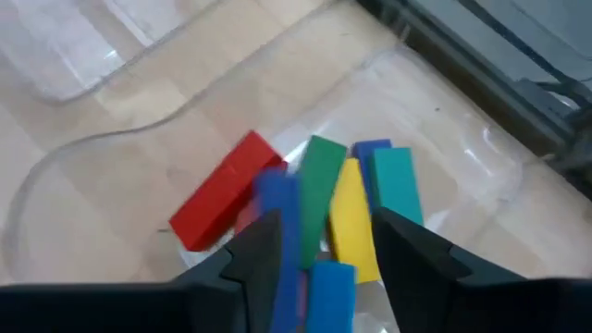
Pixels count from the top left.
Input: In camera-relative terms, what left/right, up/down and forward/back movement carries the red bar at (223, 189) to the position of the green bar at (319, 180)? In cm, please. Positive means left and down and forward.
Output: -5.6, -0.5, 0.5
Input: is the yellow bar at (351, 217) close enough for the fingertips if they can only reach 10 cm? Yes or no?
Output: Yes
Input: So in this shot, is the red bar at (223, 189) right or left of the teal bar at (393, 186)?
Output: left
